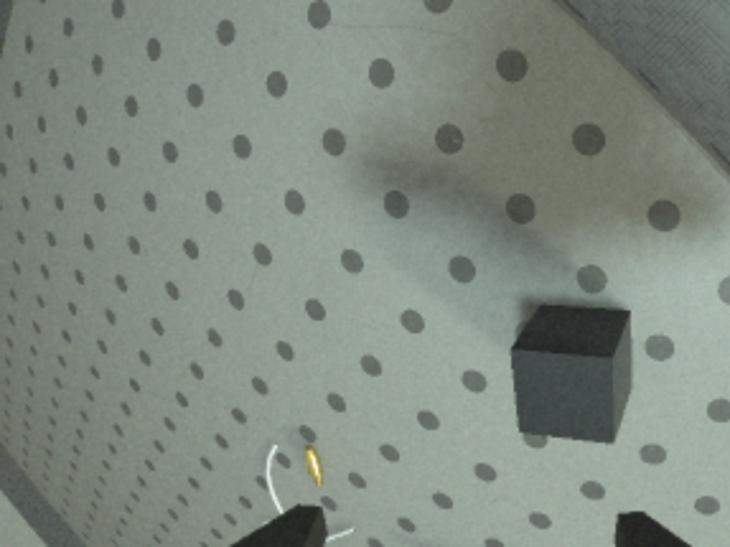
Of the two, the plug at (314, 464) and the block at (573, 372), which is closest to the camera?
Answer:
the block
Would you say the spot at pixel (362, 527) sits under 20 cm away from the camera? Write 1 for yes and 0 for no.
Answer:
0
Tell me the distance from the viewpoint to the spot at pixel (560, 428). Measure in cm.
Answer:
~25.4 cm
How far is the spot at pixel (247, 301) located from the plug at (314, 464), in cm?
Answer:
~11.7 cm
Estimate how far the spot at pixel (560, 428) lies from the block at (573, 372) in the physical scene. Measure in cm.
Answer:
~3.0 cm
